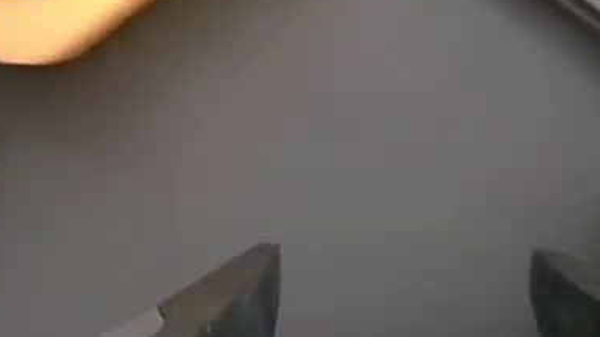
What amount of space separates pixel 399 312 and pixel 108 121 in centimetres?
14.8

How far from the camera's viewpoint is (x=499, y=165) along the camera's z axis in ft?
0.720

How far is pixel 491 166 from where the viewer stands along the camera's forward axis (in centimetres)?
21.9

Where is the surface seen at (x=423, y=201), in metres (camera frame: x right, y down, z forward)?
(0.053, 0.014, 0.216)

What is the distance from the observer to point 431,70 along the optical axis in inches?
9.26

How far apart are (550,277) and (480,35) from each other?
0.571 feet

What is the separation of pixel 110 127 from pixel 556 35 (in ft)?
0.691

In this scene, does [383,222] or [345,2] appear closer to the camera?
[383,222]

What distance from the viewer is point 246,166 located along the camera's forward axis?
225 millimetres

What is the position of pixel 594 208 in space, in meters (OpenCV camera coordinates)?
(0.129, 0.017, 0.211)

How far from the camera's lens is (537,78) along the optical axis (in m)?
0.231

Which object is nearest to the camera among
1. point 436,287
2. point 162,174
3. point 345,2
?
point 436,287

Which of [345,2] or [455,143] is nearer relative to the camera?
[455,143]

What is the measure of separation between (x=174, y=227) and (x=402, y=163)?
0.325ft

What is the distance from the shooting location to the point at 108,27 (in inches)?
9.77

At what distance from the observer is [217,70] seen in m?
0.240

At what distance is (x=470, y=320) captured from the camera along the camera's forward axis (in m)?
0.200

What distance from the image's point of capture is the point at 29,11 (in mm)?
206

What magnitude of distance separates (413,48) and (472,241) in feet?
0.308

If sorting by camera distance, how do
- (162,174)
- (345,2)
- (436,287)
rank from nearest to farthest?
(436,287) < (162,174) < (345,2)

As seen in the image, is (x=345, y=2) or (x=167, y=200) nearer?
(x=167, y=200)

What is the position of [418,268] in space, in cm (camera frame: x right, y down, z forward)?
(4.9, 4.1, 20.8)
